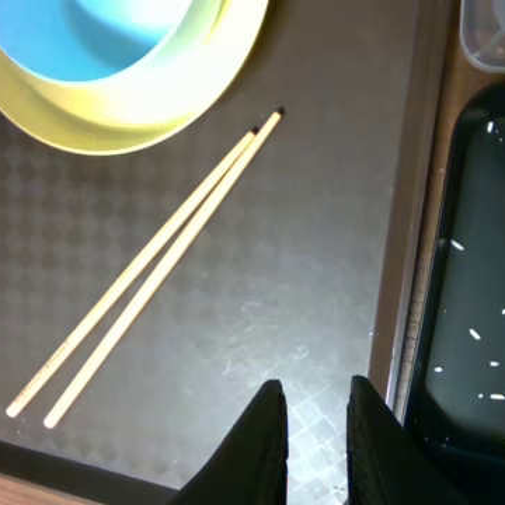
side shift to align with the black tray at pixel column 38, row 216: left 163 millimeters
the yellow plate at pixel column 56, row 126 vertical alignment error from the gripper axis, hand camera: up 29 millimeters
the yellow plate L/R of the gripper: left
